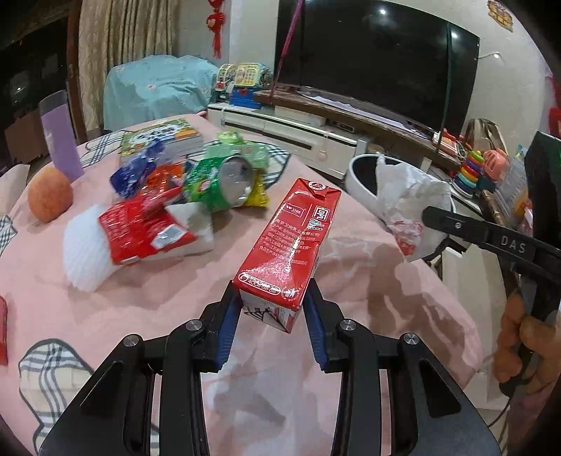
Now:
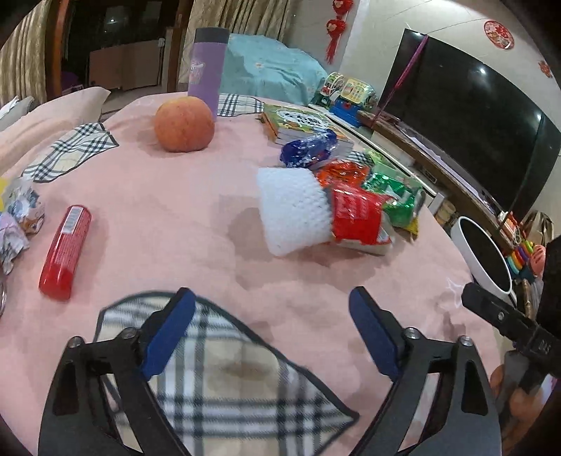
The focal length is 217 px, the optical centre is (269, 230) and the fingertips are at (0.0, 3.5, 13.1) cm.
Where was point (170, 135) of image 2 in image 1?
[39, 211]
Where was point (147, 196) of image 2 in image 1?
[31, 272]
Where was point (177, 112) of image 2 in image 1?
[37, 190]
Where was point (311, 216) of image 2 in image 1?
[91, 250]
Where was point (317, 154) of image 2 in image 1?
[142, 171]
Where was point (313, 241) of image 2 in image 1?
[101, 271]
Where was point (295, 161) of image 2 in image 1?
[125, 188]
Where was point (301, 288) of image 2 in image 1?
[113, 313]
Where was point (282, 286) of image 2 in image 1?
[100, 315]
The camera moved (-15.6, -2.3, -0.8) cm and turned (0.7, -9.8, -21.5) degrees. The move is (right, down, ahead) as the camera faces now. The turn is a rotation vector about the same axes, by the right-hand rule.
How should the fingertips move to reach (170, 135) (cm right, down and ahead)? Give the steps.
In image 1: (39, 211)
Lens distortion: too large to triangulate
Estimated depth ≈ 25.7 cm
Right of the camera ≈ -13.8 cm
Down from the camera ≈ -13.1 cm
From the fingertips = (right, down, depth) − fingertips = (-13.8, -13.1, 25.7) − (0.0, 3.5, 13.1) = (-13.8, -16.6, 12.6) cm
Would closing now pinch that exact spot? no
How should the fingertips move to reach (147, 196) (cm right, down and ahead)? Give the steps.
In image 1: (31, 272)
Lens distortion: too large to triangulate
Estimated depth ≈ 20.6 cm
Right of the camera ≈ -13.2 cm
Down from the camera ≈ -3.7 cm
From the fingertips = (right, down, depth) − fingertips = (-13.2, -3.7, 20.6) − (0.0, 3.5, 13.1) = (-13.2, -7.2, 7.5) cm
Would closing now pinch that exact spot? no
